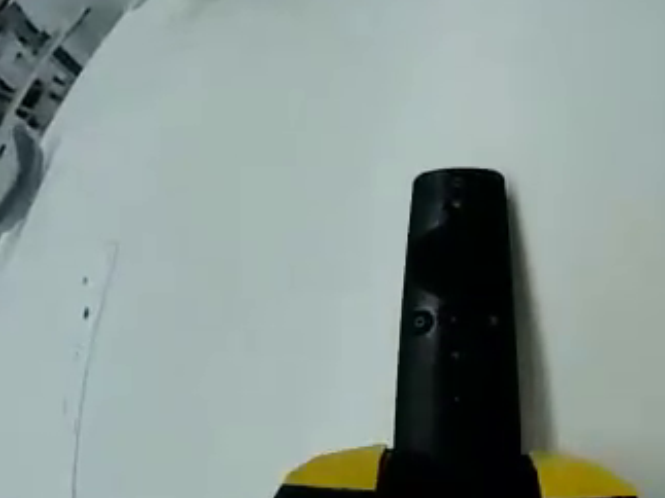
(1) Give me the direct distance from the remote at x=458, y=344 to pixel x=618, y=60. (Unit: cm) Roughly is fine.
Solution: roughly 15 cm
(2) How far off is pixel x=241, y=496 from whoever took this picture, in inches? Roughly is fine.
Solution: roughly 7 in
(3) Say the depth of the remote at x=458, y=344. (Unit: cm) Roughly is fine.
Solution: roughly 12 cm
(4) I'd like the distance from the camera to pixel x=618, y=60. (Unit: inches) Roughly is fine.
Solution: roughly 6 in
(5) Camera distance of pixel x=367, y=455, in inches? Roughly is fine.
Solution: roughly 4 in
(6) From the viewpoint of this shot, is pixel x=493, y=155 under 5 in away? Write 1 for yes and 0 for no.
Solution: 0
